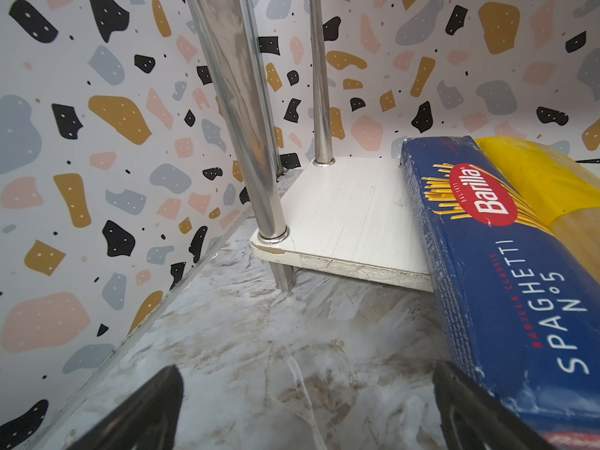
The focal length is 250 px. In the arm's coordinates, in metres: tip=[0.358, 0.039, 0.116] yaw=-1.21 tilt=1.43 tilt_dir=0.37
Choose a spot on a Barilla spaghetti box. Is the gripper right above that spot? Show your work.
Barilla spaghetti box: pixel (545, 341)
Spot straight below the gripper: below the image
Offset right in the image ≈ 0.094 m
Offset up in the image ≈ 0.011 m
Image right, in the arm's axes = (cos(yaw), sin(yaw)) = (cos(-1.21), sin(-1.21)) = (0.353, -0.936)
Image up, in the arm's axes = (-sin(yaw), cos(yaw)) = (0.936, 0.353)
Move = offset right × image right + offset up × image up = 0.094 × (0.353, -0.936) + 0.011 × (0.936, 0.353) = (0.043, -0.084) m
Target = tip + move = (0.358, 0.039) + (0.043, -0.084) = (0.401, -0.045) m
Distance to move = √(0.043² + (-0.084)²) = 0.094 m
Lined up (within 0.02 m)? 0.094 ≥ 0.02, so no
